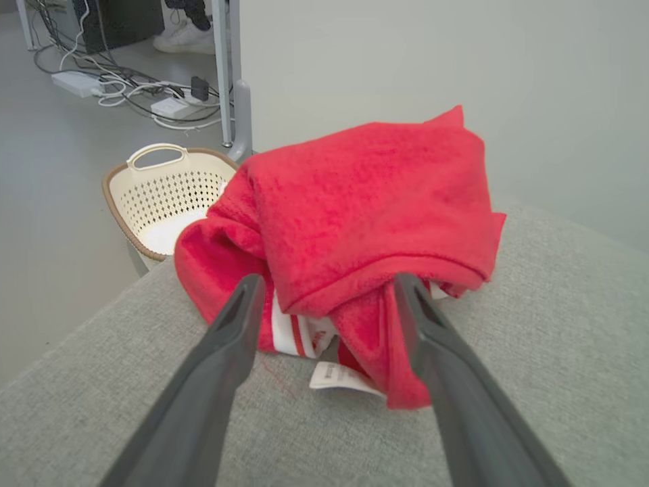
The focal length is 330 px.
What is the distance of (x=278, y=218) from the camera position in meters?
0.145

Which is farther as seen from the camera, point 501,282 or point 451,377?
point 501,282

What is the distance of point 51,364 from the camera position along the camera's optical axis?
0.542 feet

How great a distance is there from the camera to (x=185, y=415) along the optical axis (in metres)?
0.060

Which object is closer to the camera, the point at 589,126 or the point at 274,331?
the point at 274,331

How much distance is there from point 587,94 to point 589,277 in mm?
390

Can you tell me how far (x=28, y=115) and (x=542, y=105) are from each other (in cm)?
142.8

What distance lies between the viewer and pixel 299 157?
6.57 inches

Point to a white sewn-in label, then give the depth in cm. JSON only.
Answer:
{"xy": [337, 376], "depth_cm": 12.6}

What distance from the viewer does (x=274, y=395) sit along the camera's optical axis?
14.9 centimetres

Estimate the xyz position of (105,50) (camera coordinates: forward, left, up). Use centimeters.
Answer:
(151.2, 98.5, 86.8)

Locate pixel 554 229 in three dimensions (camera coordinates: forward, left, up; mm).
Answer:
(274, -197, 12)

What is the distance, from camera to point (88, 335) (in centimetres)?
17.8

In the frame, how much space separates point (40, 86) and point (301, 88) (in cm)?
114.7

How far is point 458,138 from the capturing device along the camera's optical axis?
6.30 inches

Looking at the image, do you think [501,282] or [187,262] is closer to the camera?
[187,262]

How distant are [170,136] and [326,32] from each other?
26.16 inches

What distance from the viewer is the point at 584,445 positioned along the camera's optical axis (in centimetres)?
13.7
